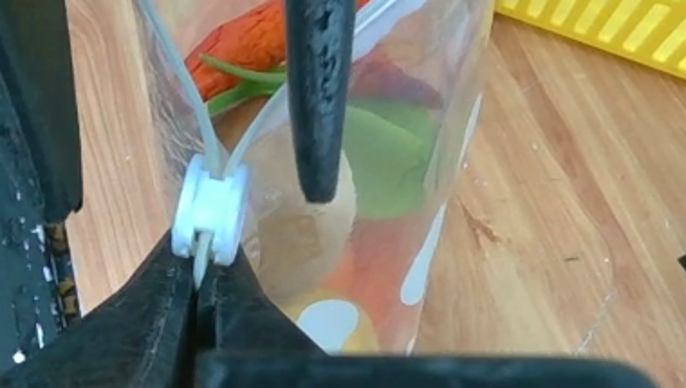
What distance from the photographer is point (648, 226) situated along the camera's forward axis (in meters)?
0.42

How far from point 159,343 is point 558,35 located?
407 mm

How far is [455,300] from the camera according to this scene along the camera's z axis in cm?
38.7

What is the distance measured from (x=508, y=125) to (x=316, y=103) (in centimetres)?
34.8

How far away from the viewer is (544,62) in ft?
1.49

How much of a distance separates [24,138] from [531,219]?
344 millimetres

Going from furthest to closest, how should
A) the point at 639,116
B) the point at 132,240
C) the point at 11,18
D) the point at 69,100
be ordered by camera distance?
the point at 639,116 > the point at 132,240 > the point at 69,100 > the point at 11,18

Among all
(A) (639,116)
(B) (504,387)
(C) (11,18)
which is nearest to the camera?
(B) (504,387)

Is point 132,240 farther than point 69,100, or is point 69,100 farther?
point 132,240

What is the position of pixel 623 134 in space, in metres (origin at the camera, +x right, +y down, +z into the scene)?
(0.149, -0.033, 0.439)

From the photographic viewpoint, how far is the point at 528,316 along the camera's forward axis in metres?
0.39

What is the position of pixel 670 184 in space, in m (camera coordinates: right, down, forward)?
(0.168, -0.005, 0.429)

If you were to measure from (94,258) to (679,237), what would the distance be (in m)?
0.29

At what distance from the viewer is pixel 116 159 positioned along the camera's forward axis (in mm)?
399

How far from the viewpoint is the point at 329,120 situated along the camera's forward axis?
0.333 ft

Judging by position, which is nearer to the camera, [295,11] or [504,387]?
[504,387]

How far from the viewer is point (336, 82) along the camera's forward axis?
0.320 ft

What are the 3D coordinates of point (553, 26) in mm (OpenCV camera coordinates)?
(116, -94, 447)

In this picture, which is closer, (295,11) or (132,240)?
(295,11)

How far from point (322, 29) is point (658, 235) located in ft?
1.19

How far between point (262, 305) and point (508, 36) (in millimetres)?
385

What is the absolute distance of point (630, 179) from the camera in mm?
427

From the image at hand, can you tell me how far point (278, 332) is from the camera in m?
0.10
